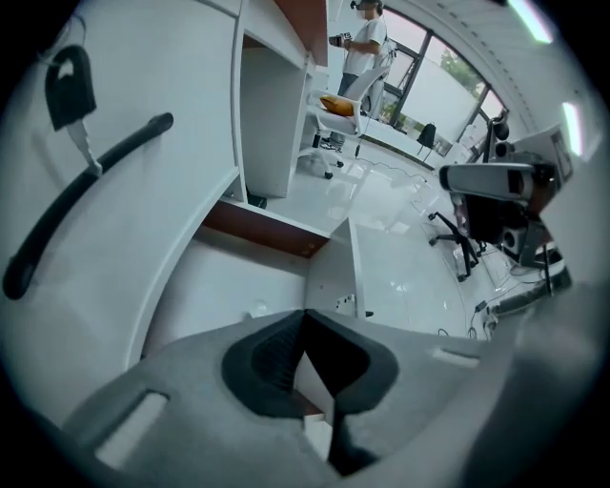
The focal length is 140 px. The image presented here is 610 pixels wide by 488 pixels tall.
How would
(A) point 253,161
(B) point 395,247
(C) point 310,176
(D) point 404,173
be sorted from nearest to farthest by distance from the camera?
(A) point 253,161, (B) point 395,247, (C) point 310,176, (D) point 404,173

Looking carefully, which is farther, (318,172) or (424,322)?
(318,172)

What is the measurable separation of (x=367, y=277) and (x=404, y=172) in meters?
1.936

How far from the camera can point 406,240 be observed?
947mm

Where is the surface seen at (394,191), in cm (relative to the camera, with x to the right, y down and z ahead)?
(88.4, -52.1, 129.5)

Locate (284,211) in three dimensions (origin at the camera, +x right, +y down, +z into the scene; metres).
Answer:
(-0.129, -0.177, 0.803)

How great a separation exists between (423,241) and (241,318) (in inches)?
52.44

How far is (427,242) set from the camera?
1.012 metres

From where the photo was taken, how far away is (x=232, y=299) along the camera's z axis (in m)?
0.254

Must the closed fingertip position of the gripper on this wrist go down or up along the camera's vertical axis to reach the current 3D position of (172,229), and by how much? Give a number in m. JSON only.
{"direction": "up", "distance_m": 0.065}

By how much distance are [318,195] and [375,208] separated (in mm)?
459

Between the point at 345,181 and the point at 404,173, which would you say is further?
the point at 404,173

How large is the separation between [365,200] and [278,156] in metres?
0.753

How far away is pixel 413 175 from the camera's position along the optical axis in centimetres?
178.9

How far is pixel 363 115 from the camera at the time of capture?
1918 millimetres

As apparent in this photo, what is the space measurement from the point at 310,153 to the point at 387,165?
1.289m

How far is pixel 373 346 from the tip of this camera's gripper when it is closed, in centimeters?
6.3

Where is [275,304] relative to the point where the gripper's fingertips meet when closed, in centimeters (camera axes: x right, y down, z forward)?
(-7.3, 7.6, 17.2)

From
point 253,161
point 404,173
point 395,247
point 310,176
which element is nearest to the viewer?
point 253,161

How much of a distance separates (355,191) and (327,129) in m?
0.523

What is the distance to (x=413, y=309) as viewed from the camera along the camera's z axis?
680 millimetres

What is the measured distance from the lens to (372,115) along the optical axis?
1974 mm

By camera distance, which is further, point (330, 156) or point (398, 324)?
point (330, 156)

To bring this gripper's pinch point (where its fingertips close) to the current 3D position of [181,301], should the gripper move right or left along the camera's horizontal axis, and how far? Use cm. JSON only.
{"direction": "left", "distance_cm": 24.2}

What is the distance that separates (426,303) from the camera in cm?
71.7

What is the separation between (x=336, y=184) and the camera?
3.525 ft

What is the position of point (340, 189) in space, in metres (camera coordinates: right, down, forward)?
(0.257, -0.406, 1.051)
